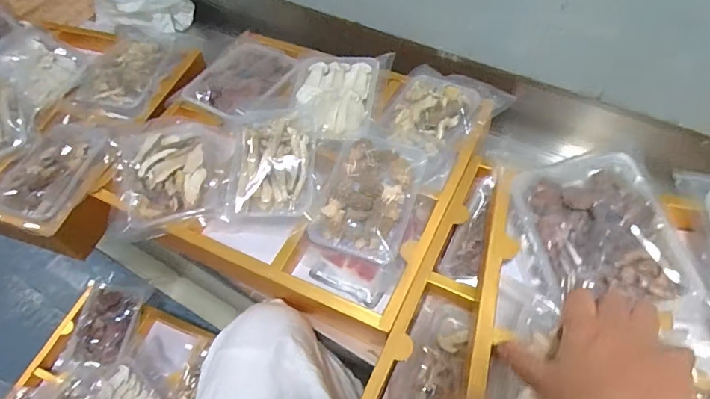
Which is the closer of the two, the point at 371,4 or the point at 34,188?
the point at 34,188

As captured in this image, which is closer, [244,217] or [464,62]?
[244,217]

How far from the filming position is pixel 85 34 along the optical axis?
884 mm

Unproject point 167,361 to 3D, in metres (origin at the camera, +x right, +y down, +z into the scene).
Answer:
(-0.365, 0.314, 0.889)

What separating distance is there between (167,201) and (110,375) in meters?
0.43

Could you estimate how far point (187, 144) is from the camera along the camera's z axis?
63.8 centimetres

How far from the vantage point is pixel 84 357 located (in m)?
0.85

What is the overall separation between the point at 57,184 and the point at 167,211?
0.17 m

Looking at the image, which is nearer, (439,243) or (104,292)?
(439,243)

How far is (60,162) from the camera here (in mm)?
634

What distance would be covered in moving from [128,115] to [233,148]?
0.708ft

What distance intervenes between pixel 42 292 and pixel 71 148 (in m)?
0.56

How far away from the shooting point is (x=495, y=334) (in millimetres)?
415

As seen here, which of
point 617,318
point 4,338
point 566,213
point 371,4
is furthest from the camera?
point 4,338

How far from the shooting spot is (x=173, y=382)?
820mm

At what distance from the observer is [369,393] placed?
18.16 inches

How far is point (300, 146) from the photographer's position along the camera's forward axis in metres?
0.60

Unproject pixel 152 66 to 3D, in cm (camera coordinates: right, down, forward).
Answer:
(-32.8, -21.4, 73.9)

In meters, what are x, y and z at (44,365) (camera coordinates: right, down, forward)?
(-0.588, 0.313, 0.867)

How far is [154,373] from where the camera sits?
805 mm

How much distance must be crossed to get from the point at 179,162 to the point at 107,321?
0.45 metres

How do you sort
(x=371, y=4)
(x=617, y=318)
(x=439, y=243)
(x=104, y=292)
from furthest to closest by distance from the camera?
(x=104, y=292) → (x=371, y=4) → (x=439, y=243) → (x=617, y=318)

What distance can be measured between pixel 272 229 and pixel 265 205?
30mm
